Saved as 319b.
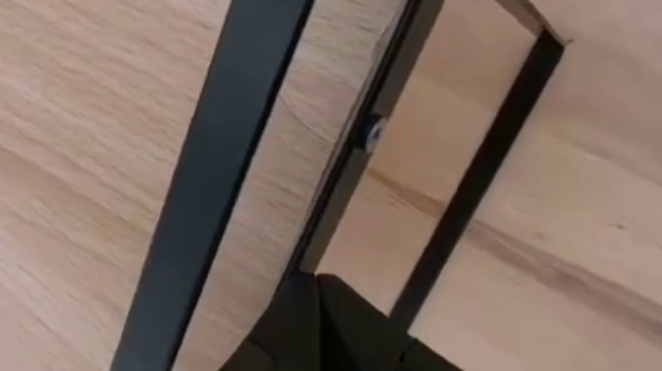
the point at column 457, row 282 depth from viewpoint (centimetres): 24
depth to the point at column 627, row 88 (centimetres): 21
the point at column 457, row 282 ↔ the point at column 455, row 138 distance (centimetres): 6
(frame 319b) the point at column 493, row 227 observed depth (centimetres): 24
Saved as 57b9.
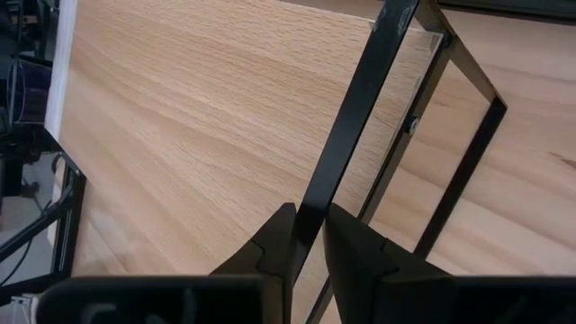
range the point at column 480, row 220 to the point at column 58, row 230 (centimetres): 86
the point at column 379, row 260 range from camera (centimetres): 6
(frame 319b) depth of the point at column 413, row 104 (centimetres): 24
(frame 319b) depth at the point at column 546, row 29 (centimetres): 22
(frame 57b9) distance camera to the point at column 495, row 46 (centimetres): 23
